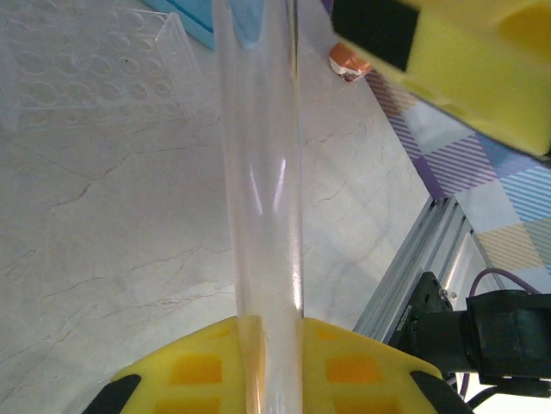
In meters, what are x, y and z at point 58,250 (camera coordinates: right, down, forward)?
(-0.127, 0.025, 0.200)

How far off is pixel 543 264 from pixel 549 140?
2.123 feet

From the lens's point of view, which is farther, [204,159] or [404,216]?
[404,216]

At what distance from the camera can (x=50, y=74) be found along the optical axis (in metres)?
0.223

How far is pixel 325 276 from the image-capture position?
337 mm

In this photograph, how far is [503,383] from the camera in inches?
11.72

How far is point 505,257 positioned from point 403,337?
362 mm

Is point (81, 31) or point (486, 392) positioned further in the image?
point (486, 392)

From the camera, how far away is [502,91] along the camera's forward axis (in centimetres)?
7.7

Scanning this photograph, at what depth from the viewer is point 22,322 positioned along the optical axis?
180 millimetres

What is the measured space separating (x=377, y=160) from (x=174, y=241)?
32.6 centimetres

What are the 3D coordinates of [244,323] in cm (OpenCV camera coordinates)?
(-0.7, 2.9, 8.5)

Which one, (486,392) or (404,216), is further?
(404,216)

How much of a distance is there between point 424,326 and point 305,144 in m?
0.241

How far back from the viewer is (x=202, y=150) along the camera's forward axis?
0.944 ft

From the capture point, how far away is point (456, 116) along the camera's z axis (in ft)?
0.287

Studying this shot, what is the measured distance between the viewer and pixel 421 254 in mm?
473
